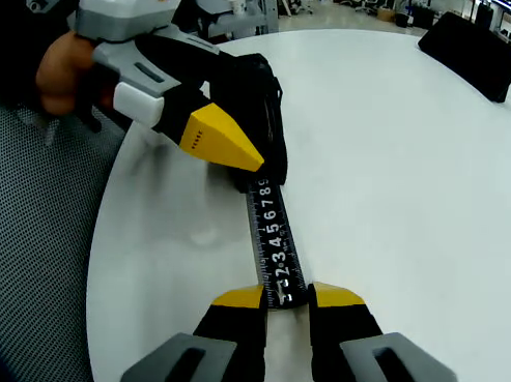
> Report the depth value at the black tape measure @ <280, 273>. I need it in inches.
4.6 inches.
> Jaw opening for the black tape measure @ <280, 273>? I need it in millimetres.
24 millimetres.
